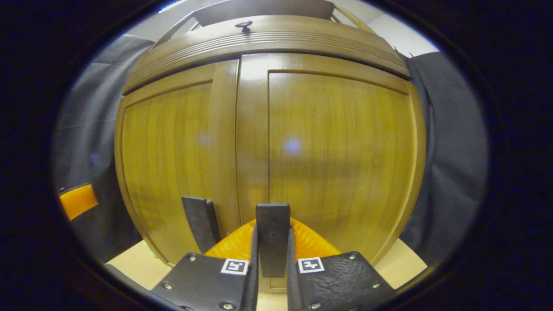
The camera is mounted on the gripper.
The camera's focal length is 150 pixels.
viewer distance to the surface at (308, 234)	10 cm
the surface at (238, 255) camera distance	7 cm
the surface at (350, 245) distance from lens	19 cm
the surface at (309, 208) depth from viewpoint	18 cm
